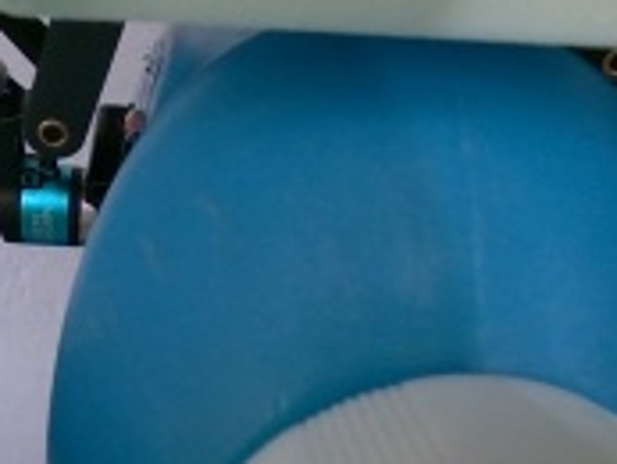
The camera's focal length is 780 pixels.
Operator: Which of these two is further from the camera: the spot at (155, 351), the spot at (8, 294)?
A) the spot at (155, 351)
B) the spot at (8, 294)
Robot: B)
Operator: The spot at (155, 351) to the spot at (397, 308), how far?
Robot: 0.9 inches.
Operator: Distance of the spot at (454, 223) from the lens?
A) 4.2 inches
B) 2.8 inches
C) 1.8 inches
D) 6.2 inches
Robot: B)
